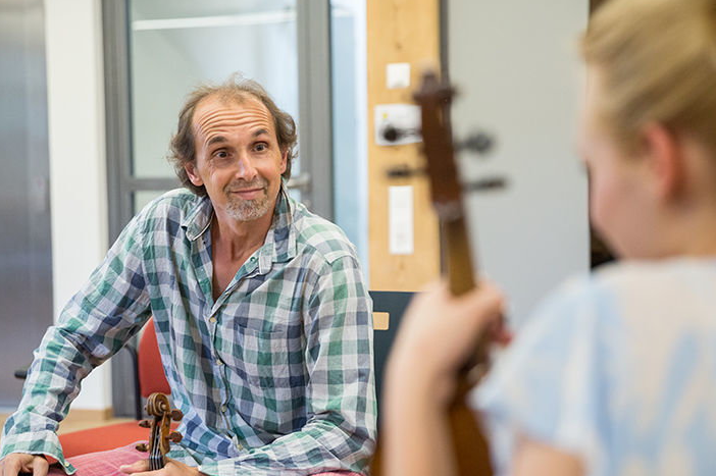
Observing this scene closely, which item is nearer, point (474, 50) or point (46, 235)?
point (474, 50)

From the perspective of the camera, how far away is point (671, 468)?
59 centimetres

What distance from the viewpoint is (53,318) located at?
446 centimetres

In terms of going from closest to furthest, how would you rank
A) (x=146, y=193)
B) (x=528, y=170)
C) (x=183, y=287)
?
(x=183, y=287)
(x=528, y=170)
(x=146, y=193)

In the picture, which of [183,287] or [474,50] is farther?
[474,50]

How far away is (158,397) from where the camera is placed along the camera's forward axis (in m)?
1.59

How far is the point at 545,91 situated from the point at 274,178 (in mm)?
1960

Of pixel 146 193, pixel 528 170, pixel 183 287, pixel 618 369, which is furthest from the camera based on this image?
pixel 146 193

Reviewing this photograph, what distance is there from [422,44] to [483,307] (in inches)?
120

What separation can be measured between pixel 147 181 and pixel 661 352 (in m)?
3.86

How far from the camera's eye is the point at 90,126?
423 cm

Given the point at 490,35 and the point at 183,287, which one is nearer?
the point at 183,287

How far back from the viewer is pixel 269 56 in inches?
161

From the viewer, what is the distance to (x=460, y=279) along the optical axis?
791 mm

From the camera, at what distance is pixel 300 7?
395cm

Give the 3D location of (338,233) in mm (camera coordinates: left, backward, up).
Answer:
(42, -1821, 9)

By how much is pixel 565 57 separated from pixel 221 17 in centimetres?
167

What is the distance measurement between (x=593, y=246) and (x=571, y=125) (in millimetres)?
567

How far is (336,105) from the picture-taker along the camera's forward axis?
12.9ft

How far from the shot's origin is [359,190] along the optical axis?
391 centimetres

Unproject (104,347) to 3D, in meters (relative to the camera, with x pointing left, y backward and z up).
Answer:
(0.57, -1.94, -0.24)

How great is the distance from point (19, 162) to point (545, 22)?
2.74 metres

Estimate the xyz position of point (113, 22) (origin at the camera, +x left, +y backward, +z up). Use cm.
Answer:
(119, -423, 105)
